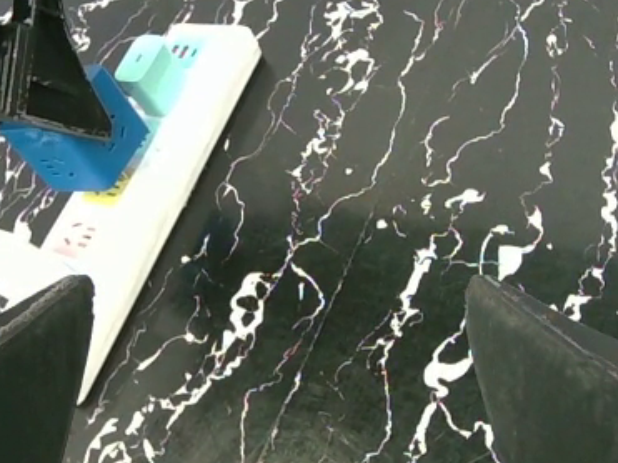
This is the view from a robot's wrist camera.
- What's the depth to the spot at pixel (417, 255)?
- 0.393 metres
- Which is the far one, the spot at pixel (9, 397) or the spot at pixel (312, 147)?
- the spot at pixel (312, 147)
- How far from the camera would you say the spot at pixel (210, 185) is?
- 0.471 metres
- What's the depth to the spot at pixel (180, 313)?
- 0.427 metres
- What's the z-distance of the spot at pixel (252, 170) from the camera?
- 0.466 metres
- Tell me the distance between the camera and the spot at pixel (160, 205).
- 0.443 metres
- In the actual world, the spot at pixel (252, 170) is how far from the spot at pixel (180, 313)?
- 0.114 metres
